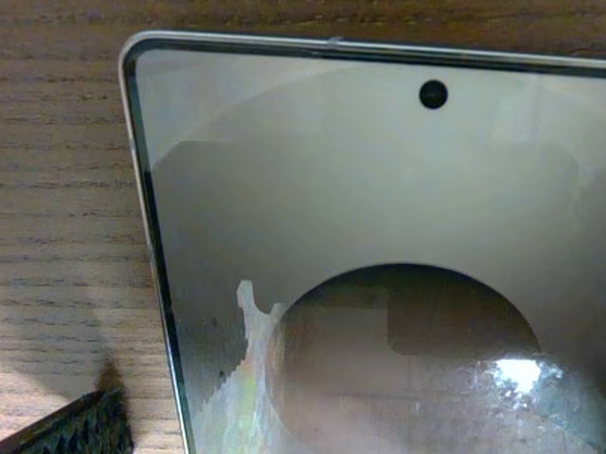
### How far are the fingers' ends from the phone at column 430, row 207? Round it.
5 centimeters

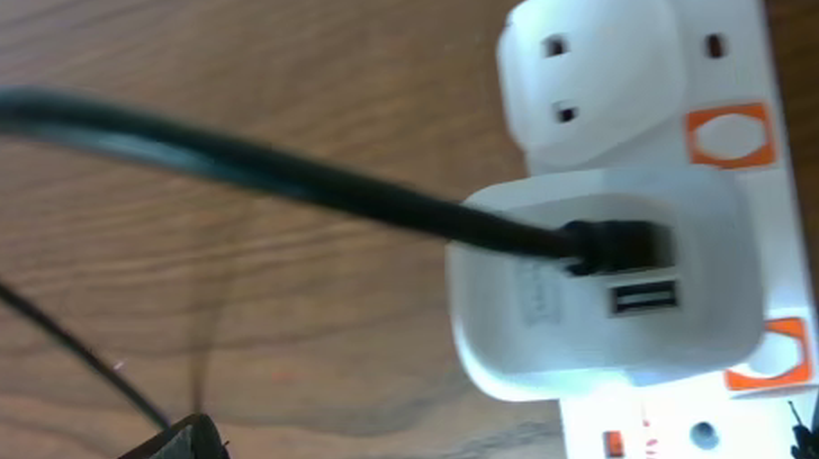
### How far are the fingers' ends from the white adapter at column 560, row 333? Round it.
4 centimeters

